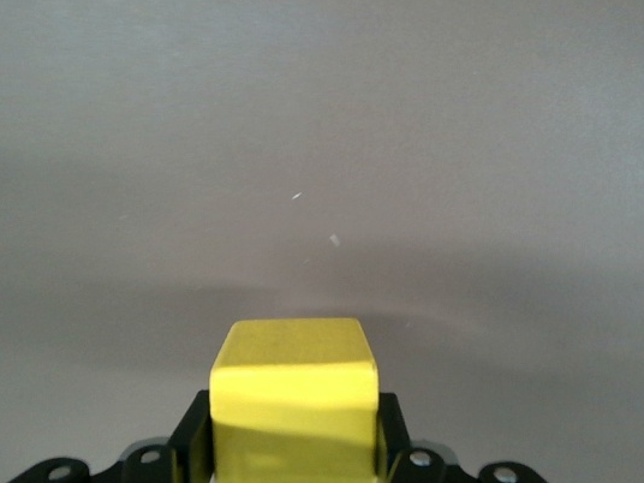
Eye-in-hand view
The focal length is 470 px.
how far away is the spot at pixel (258, 36) from the camera in this shot
[mm]
223

Check whether the distance from the camera to the spot at pixel (409, 482) exceeds 46mm. Answer yes or no.
yes

Are the camera and the spot at pixel (42, 123) separated by more than 100mm? Answer yes or no.
yes

Could you estimate how far the spot at pixel (362, 303) is from the camera? [mm]
249

Camera distance of the spot at pixel (65, 332)? [mm]
255

